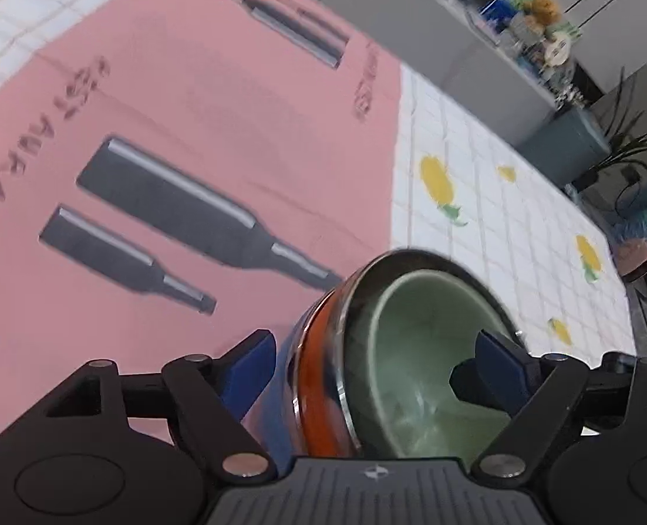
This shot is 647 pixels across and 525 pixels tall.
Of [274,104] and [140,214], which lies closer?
[140,214]

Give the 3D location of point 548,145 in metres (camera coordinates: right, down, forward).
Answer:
(0.853, -0.444, 1.471)

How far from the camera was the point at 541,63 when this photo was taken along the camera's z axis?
1464 mm

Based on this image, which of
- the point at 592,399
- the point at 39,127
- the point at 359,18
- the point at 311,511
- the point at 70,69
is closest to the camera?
the point at 311,511

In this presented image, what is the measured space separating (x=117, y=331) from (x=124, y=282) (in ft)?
0.08

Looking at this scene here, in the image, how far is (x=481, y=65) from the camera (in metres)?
1.40

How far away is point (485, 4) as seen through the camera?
1456 mm

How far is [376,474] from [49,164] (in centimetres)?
21.8

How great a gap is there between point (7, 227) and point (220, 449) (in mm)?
172

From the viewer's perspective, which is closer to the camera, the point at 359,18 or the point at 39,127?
the point at 39,127

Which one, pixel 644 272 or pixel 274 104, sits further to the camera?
pixel 644 272

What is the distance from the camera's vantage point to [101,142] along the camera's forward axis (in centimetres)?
21.9

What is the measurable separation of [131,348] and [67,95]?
15.4 cm

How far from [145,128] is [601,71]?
6.613 ft

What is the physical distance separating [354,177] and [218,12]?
196 millimetres

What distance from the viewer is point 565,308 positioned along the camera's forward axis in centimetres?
45.3

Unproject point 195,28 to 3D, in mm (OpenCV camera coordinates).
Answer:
(-108, -186, 308)

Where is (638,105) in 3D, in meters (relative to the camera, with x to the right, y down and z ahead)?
(1.466, -0.727, 1.572)

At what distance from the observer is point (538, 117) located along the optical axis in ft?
5.01

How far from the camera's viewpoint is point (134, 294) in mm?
196

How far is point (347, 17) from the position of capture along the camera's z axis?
1321mm

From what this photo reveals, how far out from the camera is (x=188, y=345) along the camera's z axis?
0.20 meters

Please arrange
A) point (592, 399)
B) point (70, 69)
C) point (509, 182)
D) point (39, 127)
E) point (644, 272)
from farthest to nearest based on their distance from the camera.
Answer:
point (644, 272) → point (509, 182) → point (70, 69) → point (39, 127) → point (592, 399)
